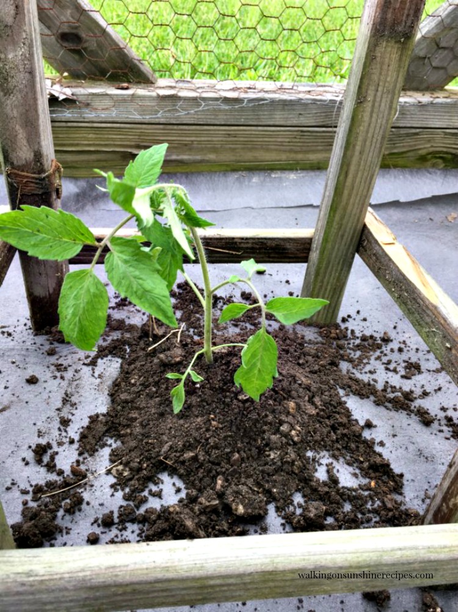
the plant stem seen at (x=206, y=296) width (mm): 8
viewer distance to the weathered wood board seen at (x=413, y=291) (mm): 760
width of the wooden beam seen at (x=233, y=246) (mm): 39
